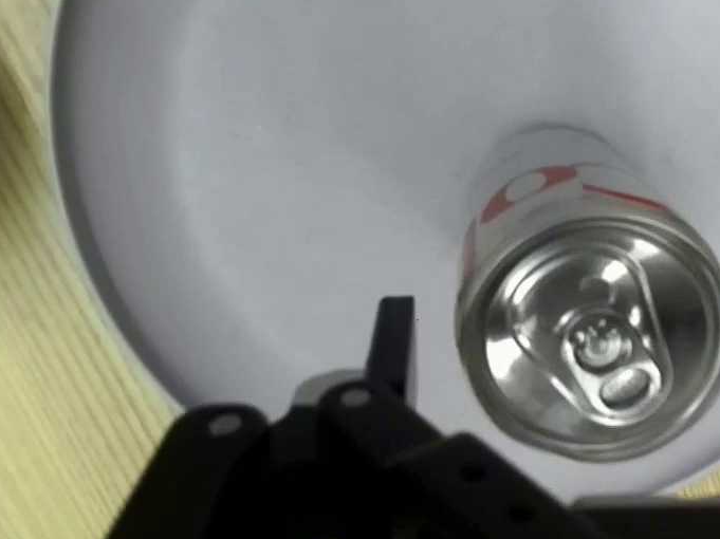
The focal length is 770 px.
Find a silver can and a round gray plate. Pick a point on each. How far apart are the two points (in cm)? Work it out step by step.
Silver can: pixel (595, 301), depth ≈ 14.9 cm
Round gray plate: pixel (327, 23), depth ≈ 23.8 cm
Difference across the image ≈ 10.3 cm
Depth difference = 23.8 − 14.9 = 8.9 cm
Distance = √(difference across the image² + depth difference²) = √(10.3² + 8.9²) = 13.6 cm
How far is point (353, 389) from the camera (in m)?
0.119
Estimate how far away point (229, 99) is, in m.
0.245
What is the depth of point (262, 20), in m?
0.238
